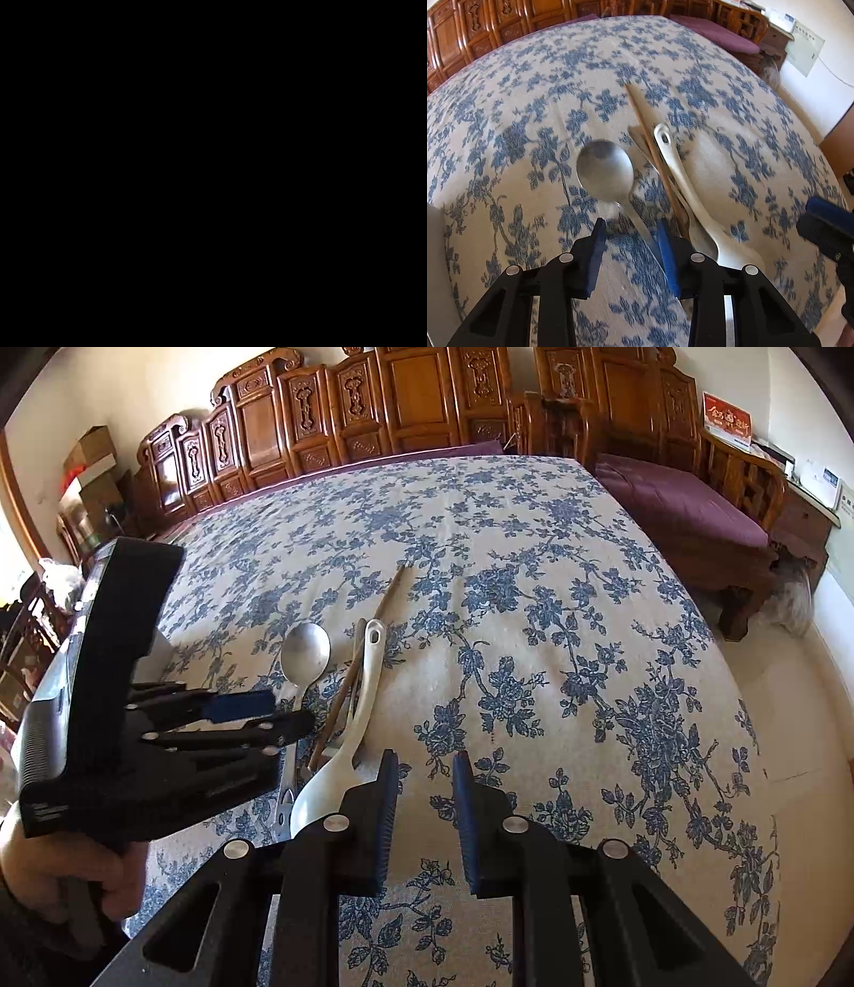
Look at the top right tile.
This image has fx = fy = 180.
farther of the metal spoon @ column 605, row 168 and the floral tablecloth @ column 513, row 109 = the floral tablecloth
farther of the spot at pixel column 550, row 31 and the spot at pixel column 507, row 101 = the spot at pixel column 550, row 31
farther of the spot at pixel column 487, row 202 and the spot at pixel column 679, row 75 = the spot at pixel column 679, row 75
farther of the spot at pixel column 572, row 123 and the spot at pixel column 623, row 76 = the spot at pixel column 623, row 76
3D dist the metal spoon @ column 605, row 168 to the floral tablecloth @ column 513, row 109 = 16.6cm
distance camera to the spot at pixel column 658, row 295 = 10.6cm
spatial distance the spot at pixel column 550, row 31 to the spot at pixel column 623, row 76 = 37.9cm
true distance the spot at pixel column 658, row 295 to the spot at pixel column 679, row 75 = 26.1cm
